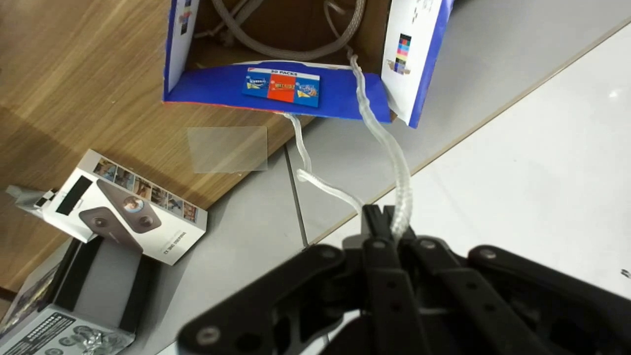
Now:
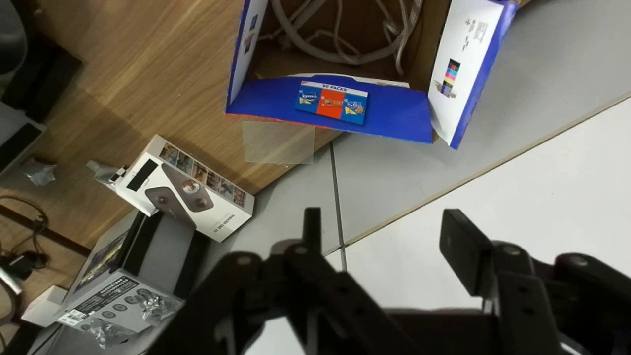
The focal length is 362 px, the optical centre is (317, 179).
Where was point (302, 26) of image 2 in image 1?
[244, 22]
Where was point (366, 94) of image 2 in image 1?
[317, 78]
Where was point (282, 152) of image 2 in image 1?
[234, 160]
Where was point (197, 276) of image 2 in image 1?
[148, 305]
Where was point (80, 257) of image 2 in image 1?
[4, 303]
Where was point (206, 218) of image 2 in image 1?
[153, 239]
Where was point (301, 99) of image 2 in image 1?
[249, 85]
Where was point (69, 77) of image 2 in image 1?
out of view
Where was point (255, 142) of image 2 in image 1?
[203, 151]
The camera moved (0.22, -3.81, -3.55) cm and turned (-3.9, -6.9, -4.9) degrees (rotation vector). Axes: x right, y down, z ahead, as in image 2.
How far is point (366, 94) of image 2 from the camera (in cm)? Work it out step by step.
In image 1: (317, 78)
Lens distortion: small
Without the rotation = (317, 78) rotated by (3.9, 6.9, 4.9) degrees = (371, 52)
Disparity in y = 52 − 94 = -42 px
Pixels from centre = 52 − 179 = -127 px
Depth = (focal length × move down − pixels from centre × move ahead) / disparity = (362 × (-3.81) − (-127) × (-3.55)) / (-42) = (-1379.22 − 450.85) / (-42) = -1830.07 / (-42) = 43.6 cm
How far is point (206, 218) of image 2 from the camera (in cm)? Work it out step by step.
In image 1: (153, 239)
Lens distortion: small
Without the rotation = (153, 239) rotated by (3.9, 6.9, 4.9) degrees = (201, 200)
Disparity in y = 200 − 218 = -18 px
Pixels from centre = 200 − 179 = 21 px
Depth = (focal length × move down − pixels from centre × move ahead) / disparity = (362 × (-3.81) − 21 × (-3.55)) / (-18) = (-1379.22 − (-74.55)) / (-18) = -1304.67 / (-18) = 72.5 cm
